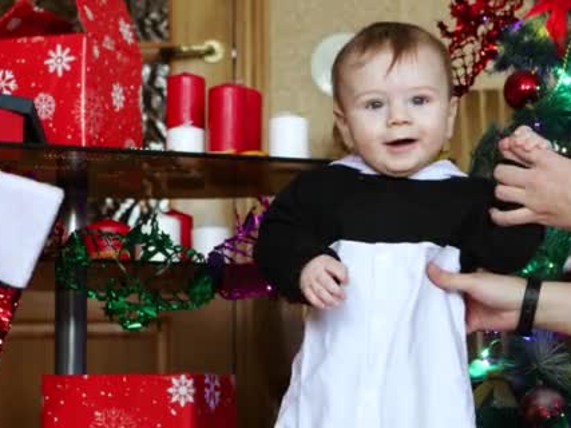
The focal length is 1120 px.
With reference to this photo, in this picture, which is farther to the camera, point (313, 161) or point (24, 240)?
point (313, 161)

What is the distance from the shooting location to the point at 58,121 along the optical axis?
6.88 ft

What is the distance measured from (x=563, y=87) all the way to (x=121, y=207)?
50.0 inches

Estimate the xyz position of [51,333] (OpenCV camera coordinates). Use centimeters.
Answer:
(-59, 30, 281)

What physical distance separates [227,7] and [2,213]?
4.56 ft

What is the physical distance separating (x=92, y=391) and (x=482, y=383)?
761 millimetres

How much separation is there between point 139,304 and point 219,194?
53cm

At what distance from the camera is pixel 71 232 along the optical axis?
2.18 meters

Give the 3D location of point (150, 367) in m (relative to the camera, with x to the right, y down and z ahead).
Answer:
(-0.34, 0.39, 2.83)

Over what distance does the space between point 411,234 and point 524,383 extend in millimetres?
848

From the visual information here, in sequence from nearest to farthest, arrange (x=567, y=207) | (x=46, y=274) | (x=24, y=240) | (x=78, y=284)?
(x=567, y=207)
(x=24, y=240)
(x=78, y=284)
(x=46, y=274)

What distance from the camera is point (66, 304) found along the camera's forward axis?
2172 mm

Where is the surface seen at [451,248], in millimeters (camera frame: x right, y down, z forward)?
(210, 43, 1419)

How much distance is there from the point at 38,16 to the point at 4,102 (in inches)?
13.0

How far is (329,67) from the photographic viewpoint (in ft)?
9.39

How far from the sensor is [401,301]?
1.39 metres

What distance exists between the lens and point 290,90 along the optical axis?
9.39 feet

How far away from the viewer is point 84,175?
220 cm

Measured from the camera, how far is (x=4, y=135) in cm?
197

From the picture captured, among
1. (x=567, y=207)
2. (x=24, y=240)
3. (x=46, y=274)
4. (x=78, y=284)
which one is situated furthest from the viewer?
(x=46, y=274)

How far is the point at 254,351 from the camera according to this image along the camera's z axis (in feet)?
9.31

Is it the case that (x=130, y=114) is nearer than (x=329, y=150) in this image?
Yes
